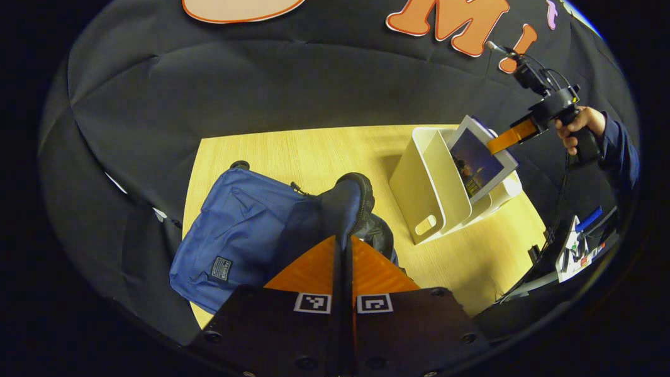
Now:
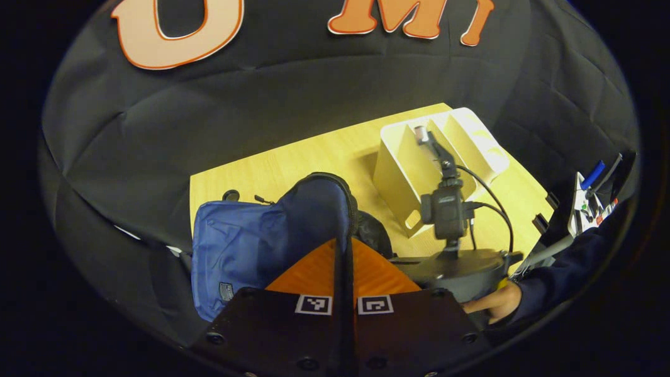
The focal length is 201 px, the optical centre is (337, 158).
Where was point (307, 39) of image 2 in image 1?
[363, 27]
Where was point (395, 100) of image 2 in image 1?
[424, 109]
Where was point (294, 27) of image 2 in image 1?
[355, 13]
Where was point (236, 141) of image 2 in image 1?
[260, 114]
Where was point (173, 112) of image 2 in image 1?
[207, 68]
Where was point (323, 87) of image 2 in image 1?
[363, 79]
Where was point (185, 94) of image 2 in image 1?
[225, 52]
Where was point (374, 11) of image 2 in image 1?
[431, 17]
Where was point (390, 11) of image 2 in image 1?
[445, 21]
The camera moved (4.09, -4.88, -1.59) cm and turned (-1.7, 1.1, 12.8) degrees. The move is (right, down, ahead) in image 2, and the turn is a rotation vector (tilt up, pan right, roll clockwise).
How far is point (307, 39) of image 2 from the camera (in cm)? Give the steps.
Same point in image 1: (363, 27)
Lens distortion: too large to triangulate
Estimated depth ≈ 36.0 cm
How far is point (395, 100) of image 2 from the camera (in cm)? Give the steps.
Same point in image 1: (424, 109)
Lens distortion: too large to triangulate
Estimated depth ≈ 69.2 cm
